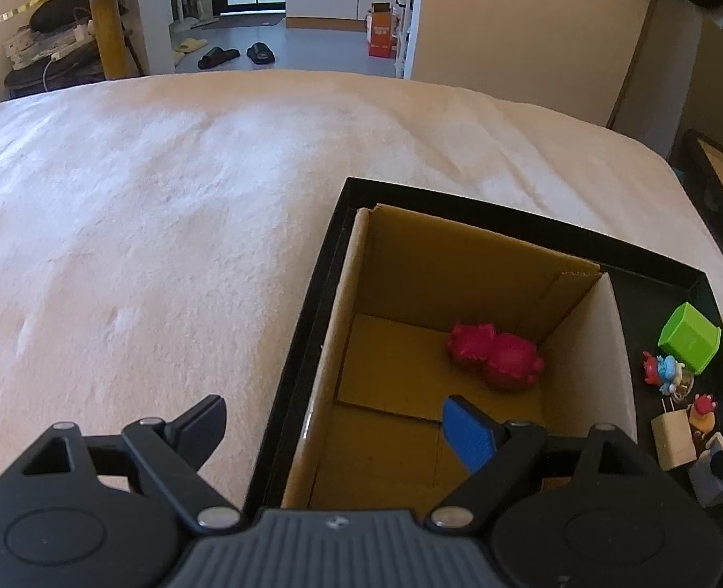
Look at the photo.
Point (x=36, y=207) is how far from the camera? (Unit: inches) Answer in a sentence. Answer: Relative to the camera, point (x=36, y=207) sits at a depth of 14 in.
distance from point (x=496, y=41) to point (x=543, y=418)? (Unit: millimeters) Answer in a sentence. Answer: The straight-line distance between point (x=496, y=41) and point (x=543, y=418) is 1523 mm.
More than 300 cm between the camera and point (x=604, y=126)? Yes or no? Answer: no
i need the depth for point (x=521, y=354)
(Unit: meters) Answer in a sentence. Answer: The camera is separated from point (x=521, y=354) by 0.24 m.
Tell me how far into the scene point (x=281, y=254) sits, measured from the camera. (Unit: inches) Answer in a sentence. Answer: Relative to the camera, point (x=281, y=254) sits at a depth of 13 in.
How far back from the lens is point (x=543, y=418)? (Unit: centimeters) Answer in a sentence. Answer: The estimated depth of point (x=543, y=418) from the camera is 24 cm.
